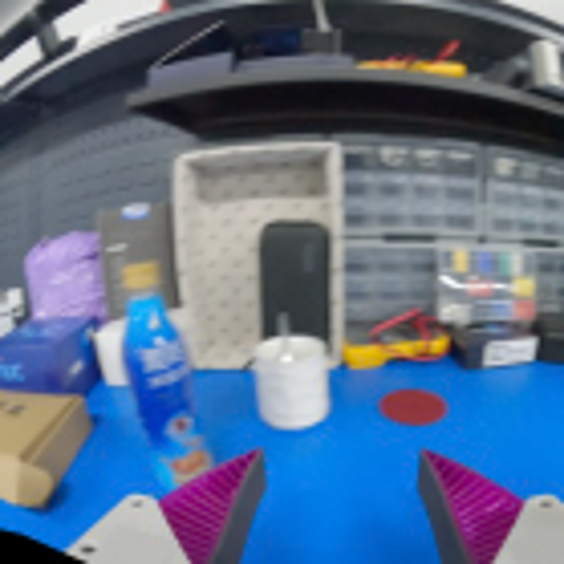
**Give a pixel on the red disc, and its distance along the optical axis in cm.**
411,399, 43.4 cm

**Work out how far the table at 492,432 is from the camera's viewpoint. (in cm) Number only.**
34.0

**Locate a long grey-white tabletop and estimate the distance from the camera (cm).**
Not visible.

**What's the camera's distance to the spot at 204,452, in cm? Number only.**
30.9

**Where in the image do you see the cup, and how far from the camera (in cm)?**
290,383, 38.1 cm

